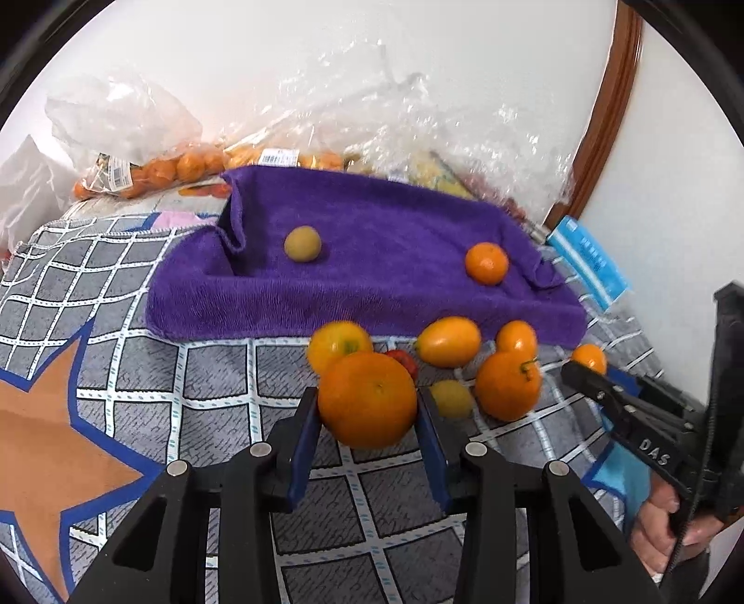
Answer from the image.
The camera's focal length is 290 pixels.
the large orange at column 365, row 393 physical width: 4cm
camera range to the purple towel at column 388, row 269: 23cm
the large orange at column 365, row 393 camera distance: 10cm
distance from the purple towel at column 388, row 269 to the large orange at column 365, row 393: 15cm
